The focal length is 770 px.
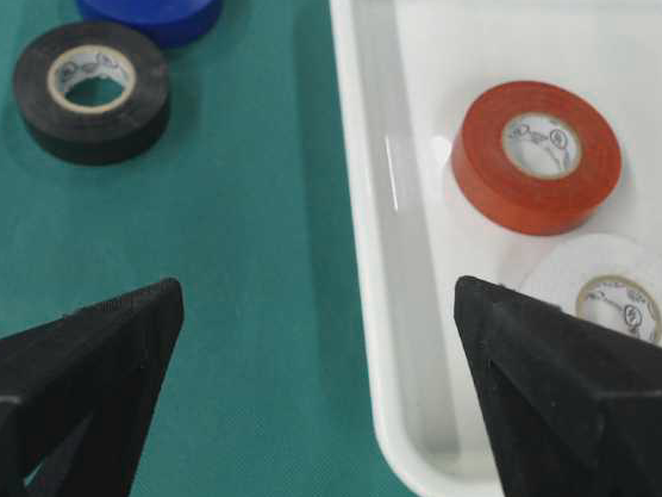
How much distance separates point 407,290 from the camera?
323 mm

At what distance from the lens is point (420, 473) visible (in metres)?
0.252

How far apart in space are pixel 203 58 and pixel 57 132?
0.083 meters

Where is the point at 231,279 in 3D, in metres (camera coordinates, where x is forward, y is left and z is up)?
(0.315, 0.041, -0.013)

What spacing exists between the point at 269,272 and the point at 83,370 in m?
0.212

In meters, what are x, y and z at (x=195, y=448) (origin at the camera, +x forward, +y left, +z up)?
(0.281, 0.050, -0.073)

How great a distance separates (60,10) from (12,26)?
2.3 cm

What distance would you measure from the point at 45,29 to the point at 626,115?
0.283m

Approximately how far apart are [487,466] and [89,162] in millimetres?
204

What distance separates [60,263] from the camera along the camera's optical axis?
30.7 centimetres

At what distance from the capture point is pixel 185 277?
0.313 meters

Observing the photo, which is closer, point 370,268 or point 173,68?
point 370,268

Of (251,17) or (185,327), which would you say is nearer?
(185,327)

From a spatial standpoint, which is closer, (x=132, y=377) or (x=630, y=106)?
(x=132, y=377)

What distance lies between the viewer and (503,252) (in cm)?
33.9

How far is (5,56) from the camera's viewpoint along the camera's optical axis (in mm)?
351

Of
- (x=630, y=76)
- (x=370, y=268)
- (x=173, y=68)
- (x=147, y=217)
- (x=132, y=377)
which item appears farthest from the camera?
(x=630, y=76)

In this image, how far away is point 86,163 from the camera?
12.95 inches

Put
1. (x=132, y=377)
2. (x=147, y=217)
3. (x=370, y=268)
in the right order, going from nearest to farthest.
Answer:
1. (x=132, y=377)
2. (x=370, y=268)
3. (x=147, y=217)

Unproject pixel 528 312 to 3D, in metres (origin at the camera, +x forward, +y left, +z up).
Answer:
(0.124, -0.032, -0.010)

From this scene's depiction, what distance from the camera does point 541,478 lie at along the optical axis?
0.388 feet

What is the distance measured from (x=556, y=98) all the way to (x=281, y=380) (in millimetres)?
182

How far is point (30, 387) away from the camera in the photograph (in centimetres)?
9.4
